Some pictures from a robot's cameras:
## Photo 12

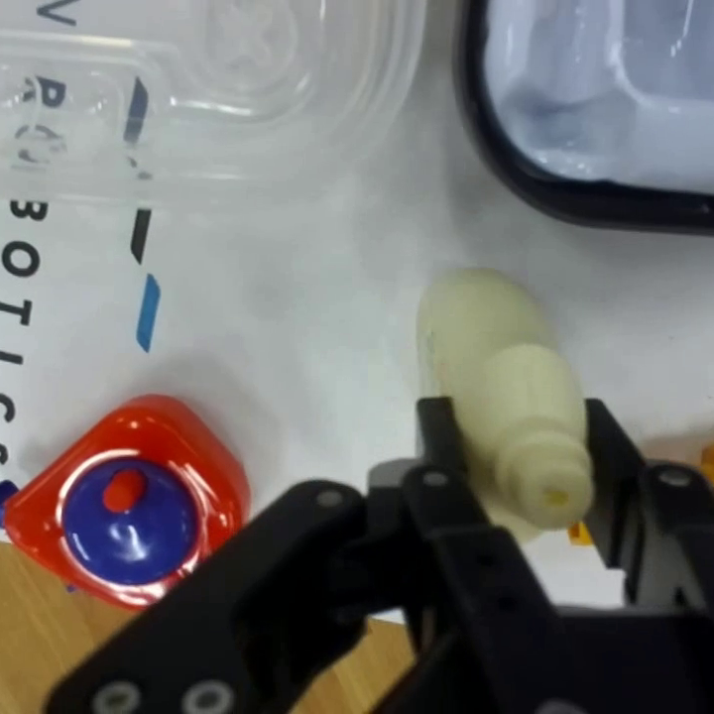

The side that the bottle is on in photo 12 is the right.
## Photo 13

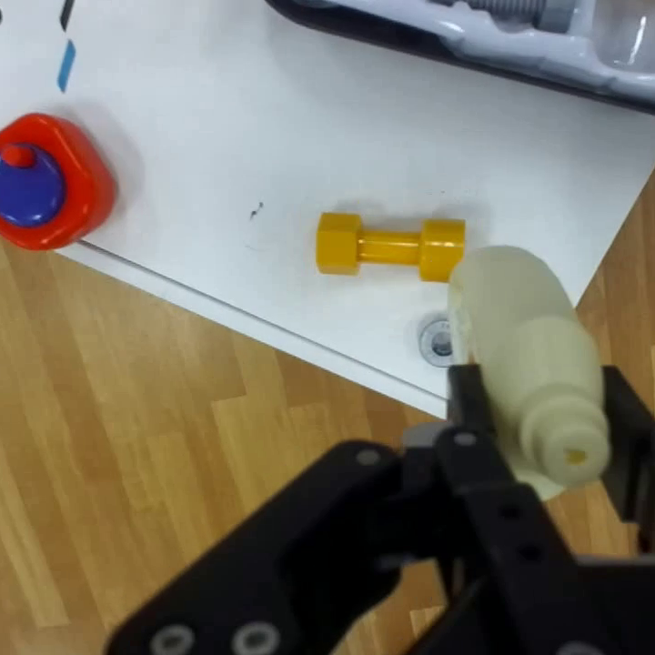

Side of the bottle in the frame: right.
